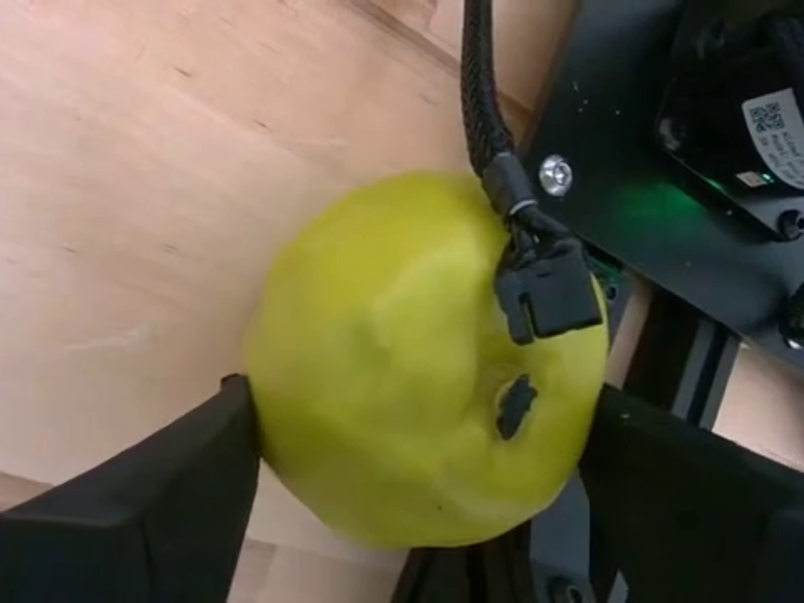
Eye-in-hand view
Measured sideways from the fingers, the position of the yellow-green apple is 4 millimetres left.
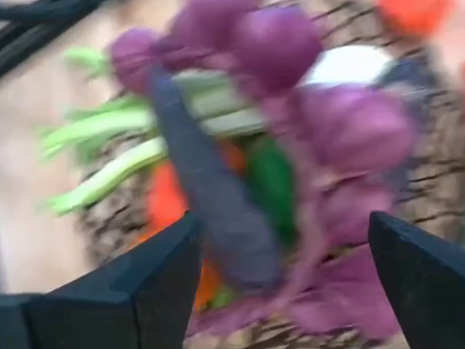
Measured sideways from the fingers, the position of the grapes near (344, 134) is 30 millimetres right.
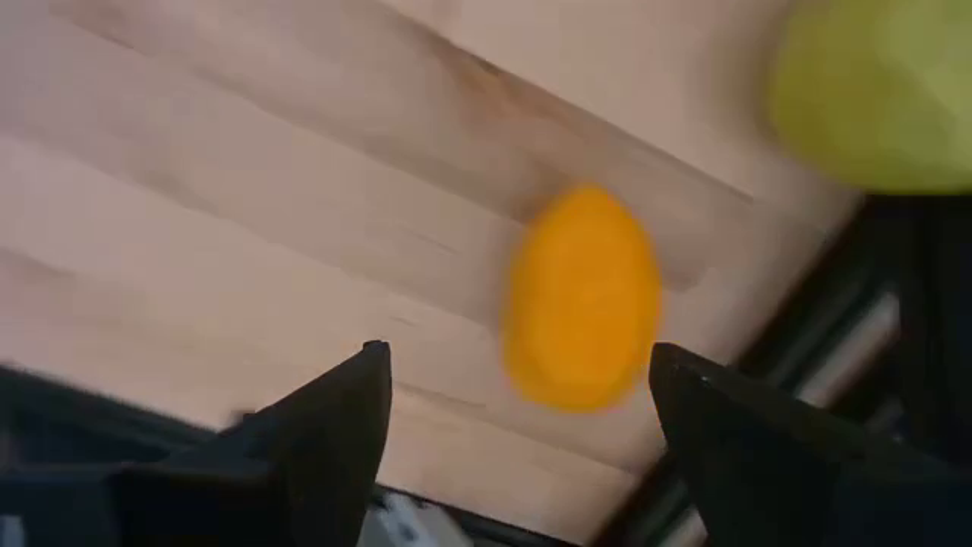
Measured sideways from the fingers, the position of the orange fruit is 21 millimetres right.
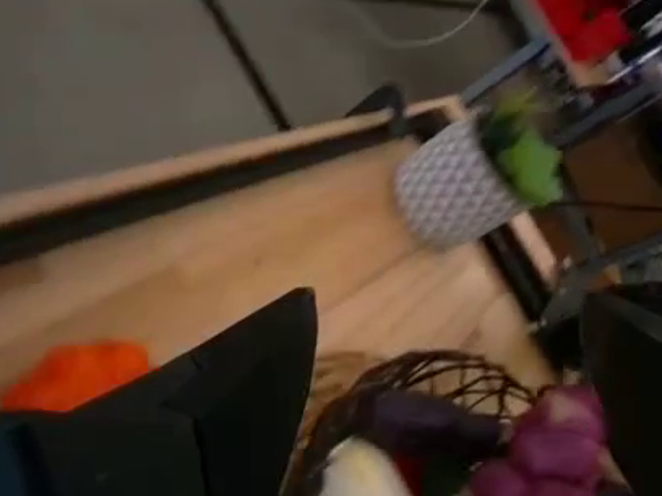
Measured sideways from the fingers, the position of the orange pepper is 177 millimetres left.
